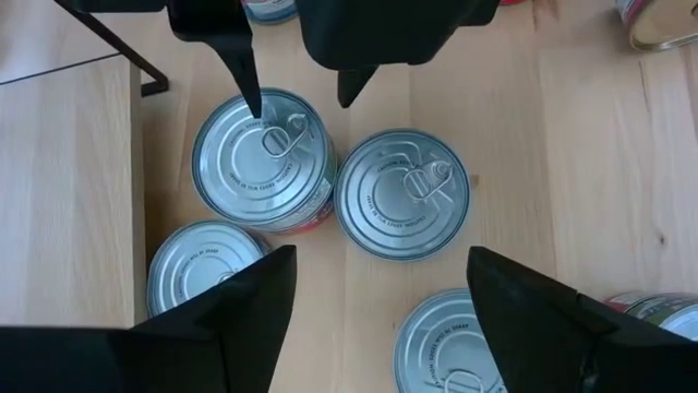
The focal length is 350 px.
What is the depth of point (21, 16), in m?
0.35
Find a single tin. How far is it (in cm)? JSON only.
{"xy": [404, 195], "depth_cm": 22.6}
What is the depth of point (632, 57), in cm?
25.0
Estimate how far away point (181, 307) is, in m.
0.07
